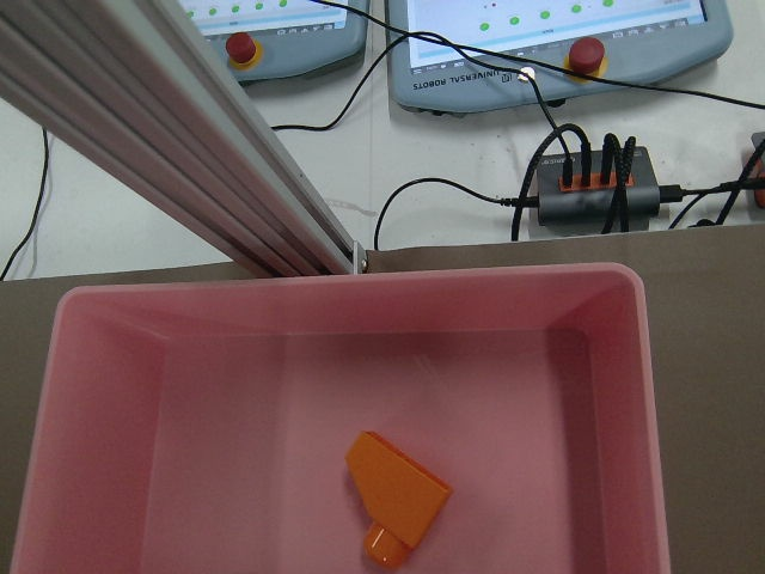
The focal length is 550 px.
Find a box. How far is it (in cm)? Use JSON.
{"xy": [206, 409], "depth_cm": 39.4}
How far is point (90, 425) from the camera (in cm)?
34.0
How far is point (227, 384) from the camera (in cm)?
39.6
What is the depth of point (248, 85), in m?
0.613
